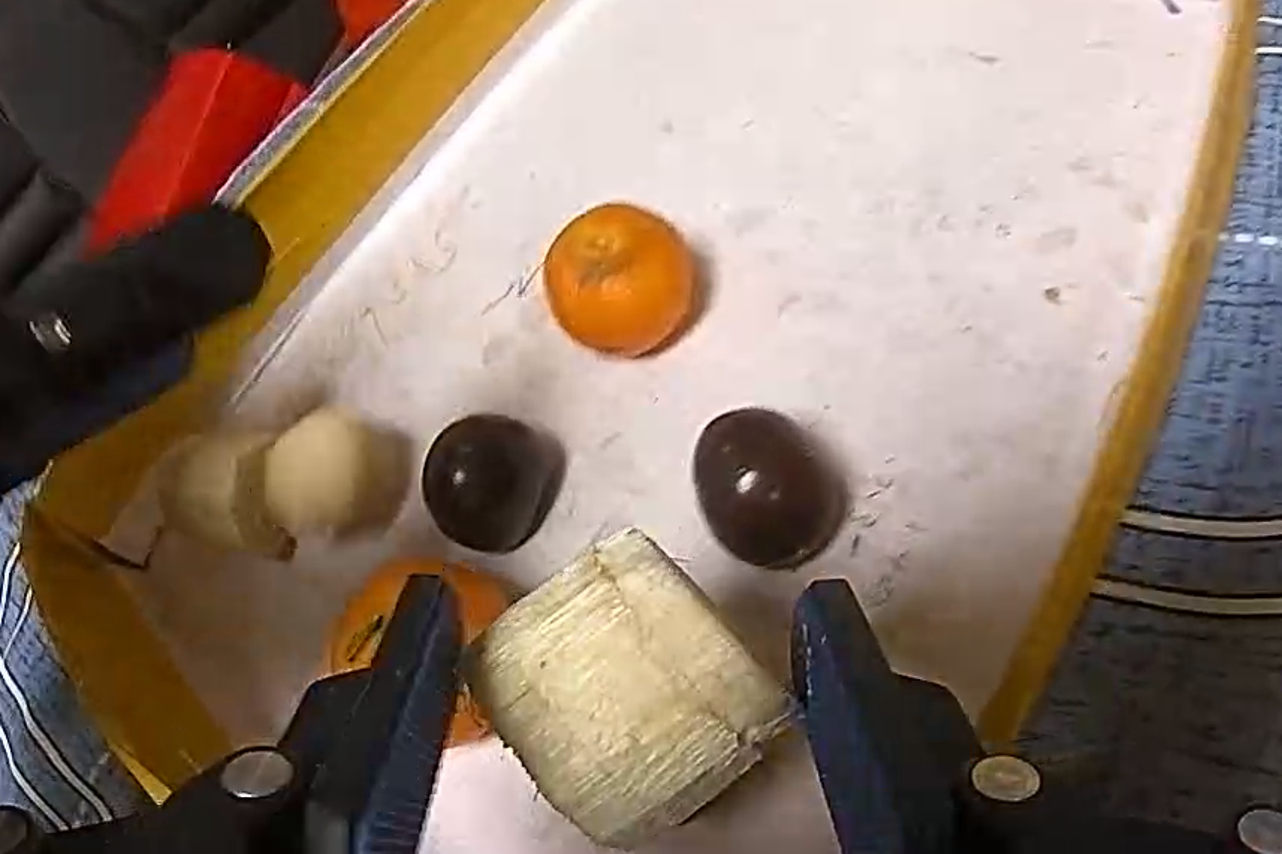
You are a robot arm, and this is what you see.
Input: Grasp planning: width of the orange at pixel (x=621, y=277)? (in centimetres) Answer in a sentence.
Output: The width of the orange at pixel (x=621, y=277) is 3.3 centimetres.
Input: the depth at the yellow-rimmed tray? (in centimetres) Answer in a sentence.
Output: Judging by eye, the yellow-rimmed tray is 22.3 centimetres from the camera.
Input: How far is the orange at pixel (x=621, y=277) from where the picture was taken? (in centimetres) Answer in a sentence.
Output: The orange at pixel (x=621, y=277) lies at roughly 19.0 centimetres from the camera.
